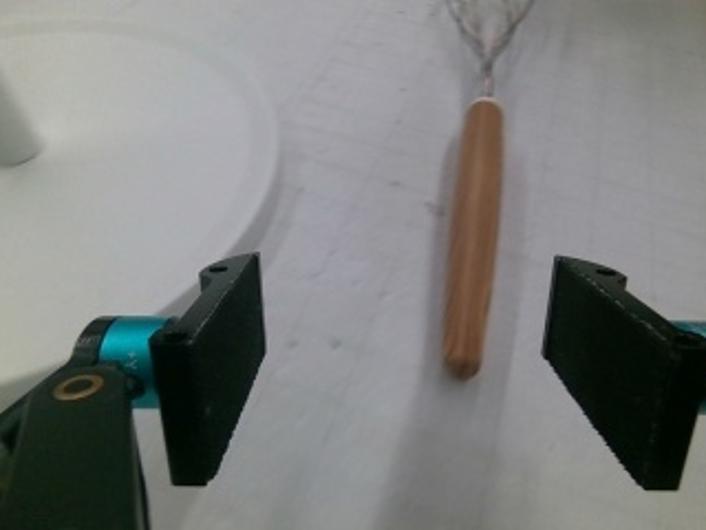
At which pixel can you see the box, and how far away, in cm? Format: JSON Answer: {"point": null, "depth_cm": null}
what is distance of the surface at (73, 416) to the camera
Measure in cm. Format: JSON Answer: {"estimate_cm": 5.9}
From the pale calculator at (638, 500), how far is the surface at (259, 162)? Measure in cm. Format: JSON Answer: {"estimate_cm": null}
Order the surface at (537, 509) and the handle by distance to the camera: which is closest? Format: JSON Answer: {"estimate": "surface at (537, 509)"}
